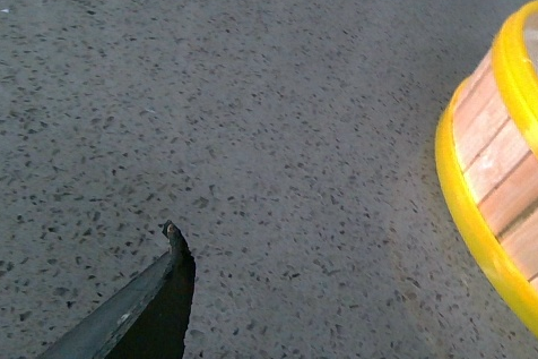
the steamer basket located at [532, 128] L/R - Right.
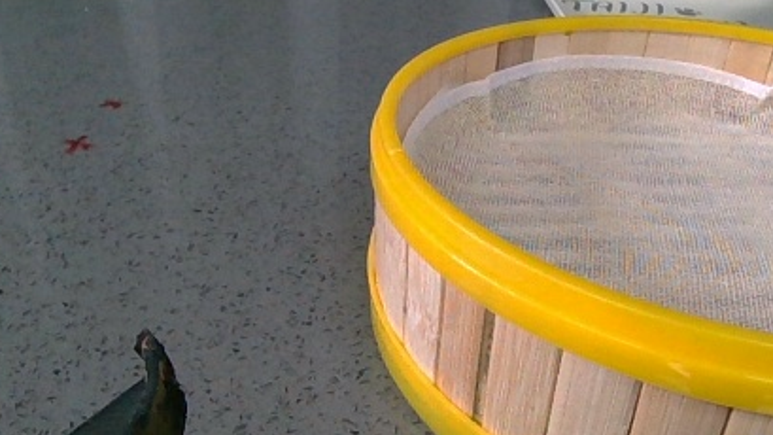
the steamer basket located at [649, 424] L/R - Right.
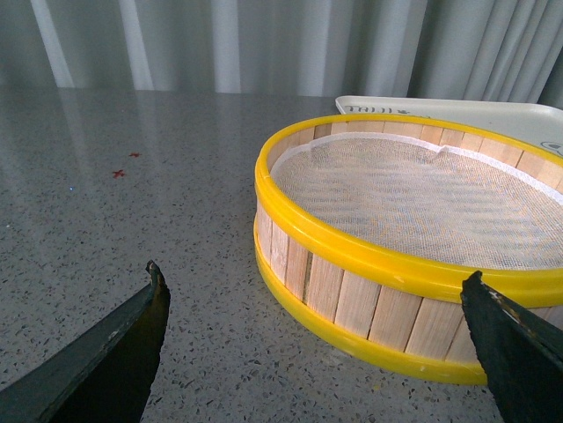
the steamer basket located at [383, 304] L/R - Right.
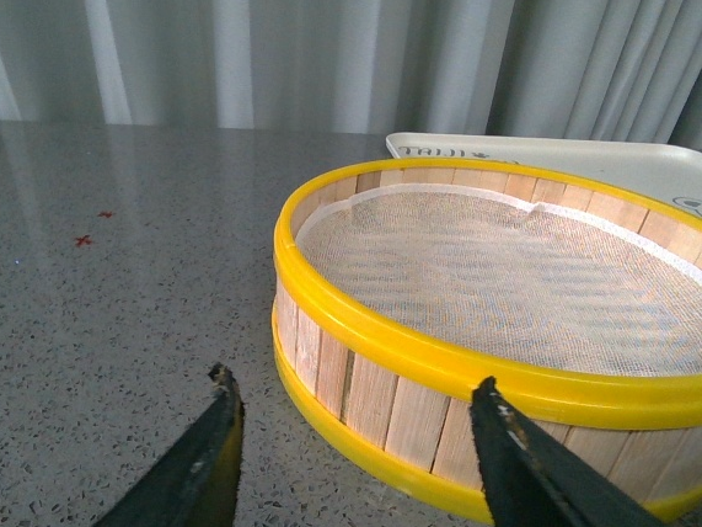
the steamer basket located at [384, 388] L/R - Right.
